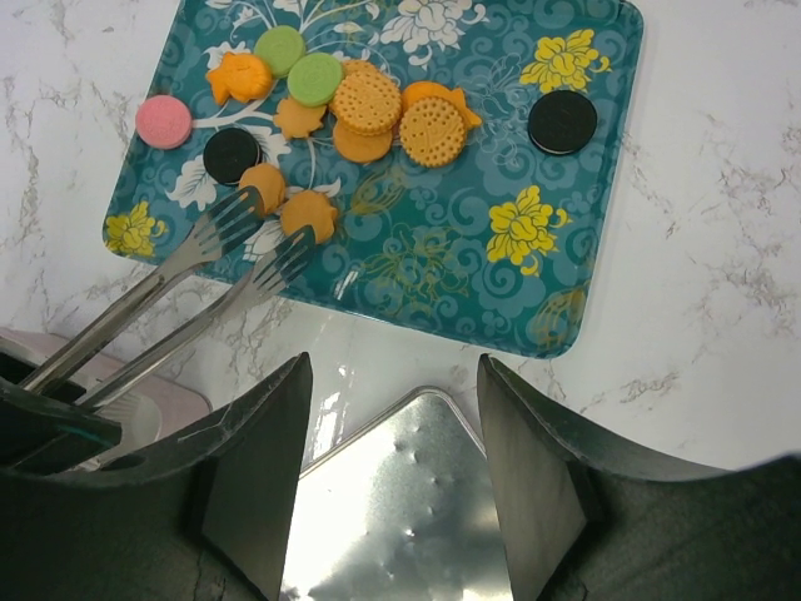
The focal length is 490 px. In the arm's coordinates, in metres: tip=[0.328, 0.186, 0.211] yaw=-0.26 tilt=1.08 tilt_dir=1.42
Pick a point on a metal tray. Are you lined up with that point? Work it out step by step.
Metal tray: pixel (396, 520)
Going straight down, the gripper lands at: (451, 389)
Error right in the image: about -0.040 m
Error up in the image: about -0.087 m
Image right, in the arm's axes = (cos(yaw), sin(yaw)) = (cos(-0.26), sin(-0.26)) = (0.966, -0.257)
Image up, in the arm's axes = (-sin(yaw), cos(yaw)) = (0.257, 0.966)
Move = error right * image right + error up * image up = -0.040 * (0.966, -0.257) + (-0.087) * (0.257, 0.966) = (-0.061, -0.074) m
Goal = tip + move = (0.328, 0.186) + (-0.061, -0.074) = (0.267, 0.112) m
Length of the move = sqrt((-0.061)^2 + (-0.074)^2) = 0.096 m
Lined up (within 0.02 m)? 0.096 >= 0.02, so no
